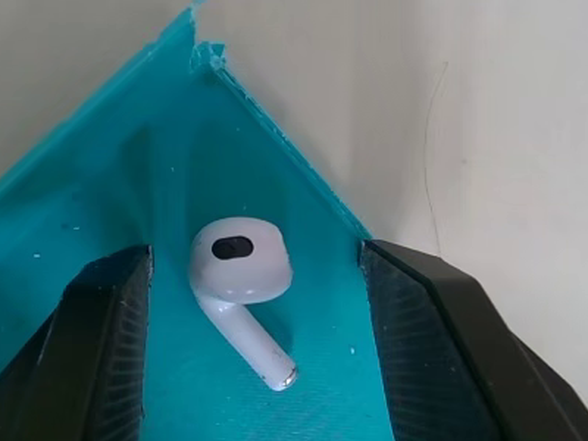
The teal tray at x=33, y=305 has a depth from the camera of 9.9 cm.
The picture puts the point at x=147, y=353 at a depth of 10.4 cm.
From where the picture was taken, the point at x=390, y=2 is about 11.1 cm away.
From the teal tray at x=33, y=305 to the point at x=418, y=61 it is 8.4 cm.
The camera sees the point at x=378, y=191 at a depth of 11.2 cm.
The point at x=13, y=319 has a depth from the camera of 9.8 cm.
